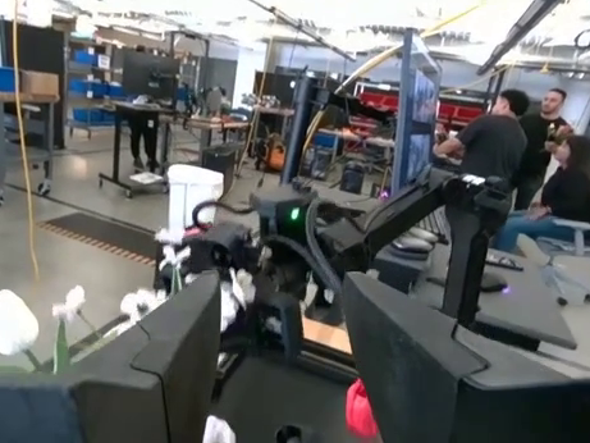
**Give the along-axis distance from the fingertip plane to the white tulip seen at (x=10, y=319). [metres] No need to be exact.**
0.17 m.

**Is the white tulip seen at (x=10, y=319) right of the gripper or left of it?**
Left.

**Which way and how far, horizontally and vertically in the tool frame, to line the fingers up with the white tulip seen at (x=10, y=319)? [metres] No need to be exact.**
Left: 0.19 m, down: 0.12 m.

